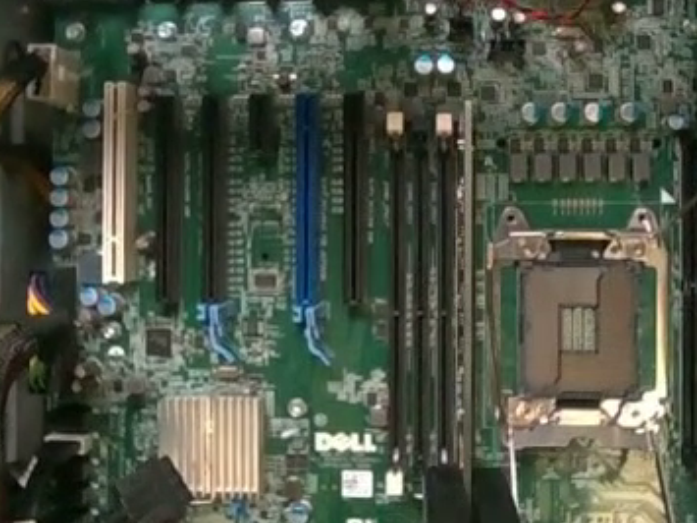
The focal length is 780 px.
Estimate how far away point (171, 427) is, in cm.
32.9
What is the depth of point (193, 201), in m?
0.341
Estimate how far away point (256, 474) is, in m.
0.330
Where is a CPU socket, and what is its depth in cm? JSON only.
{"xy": [584, 384], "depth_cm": 33.0}
